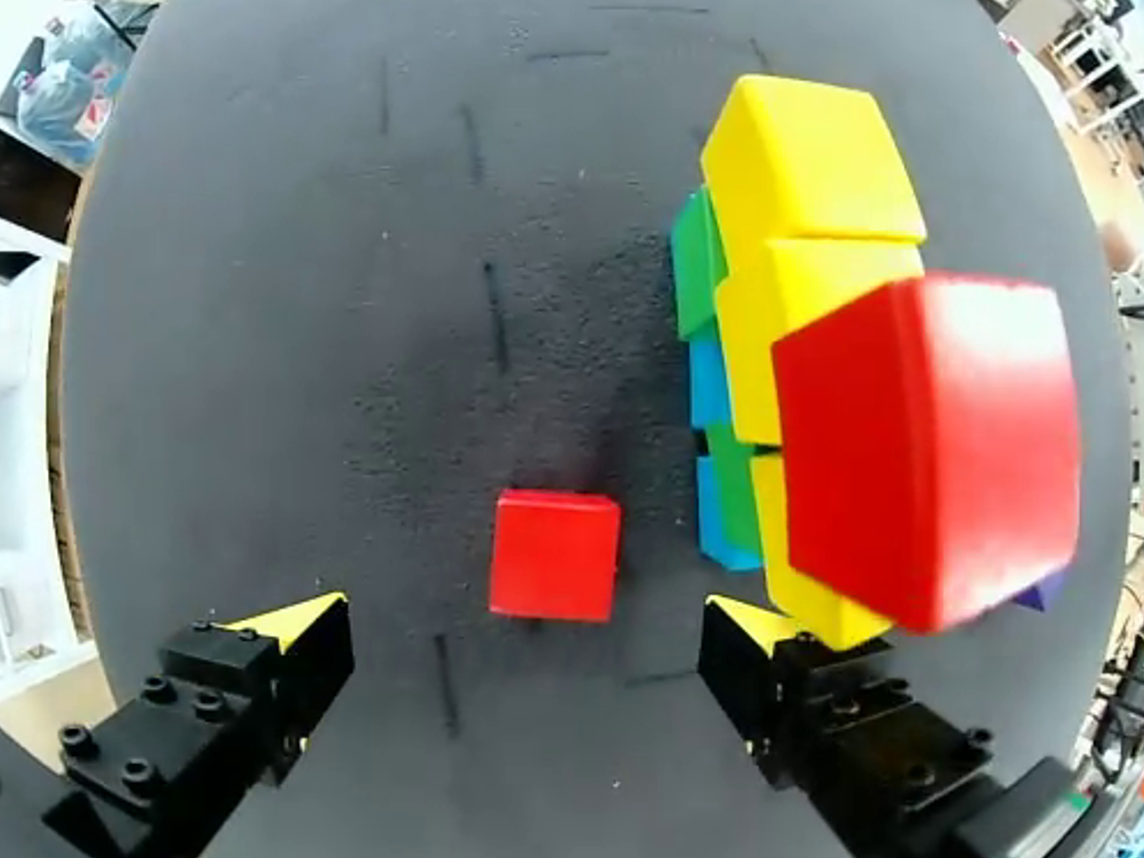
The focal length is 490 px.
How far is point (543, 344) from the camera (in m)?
0.149
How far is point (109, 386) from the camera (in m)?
0.155
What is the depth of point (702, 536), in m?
0.140
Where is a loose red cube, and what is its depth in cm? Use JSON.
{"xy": [552, 557], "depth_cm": 11.8}
